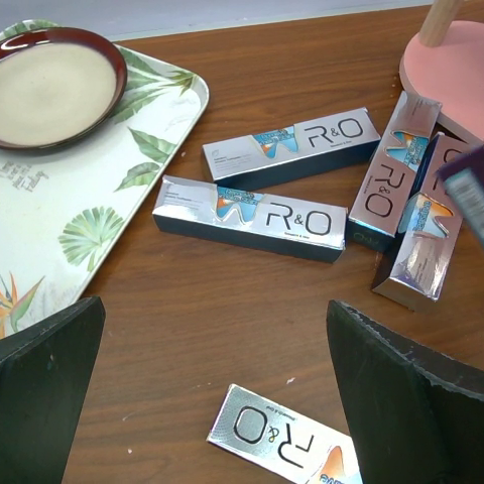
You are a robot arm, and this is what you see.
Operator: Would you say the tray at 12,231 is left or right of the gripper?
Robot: It's left for the tray at 12,231.
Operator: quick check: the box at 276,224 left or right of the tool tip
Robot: That's right.
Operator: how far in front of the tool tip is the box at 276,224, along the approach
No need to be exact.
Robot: Estimated 18 centimeters.
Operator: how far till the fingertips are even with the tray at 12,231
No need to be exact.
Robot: Approx. 20 centimeters.
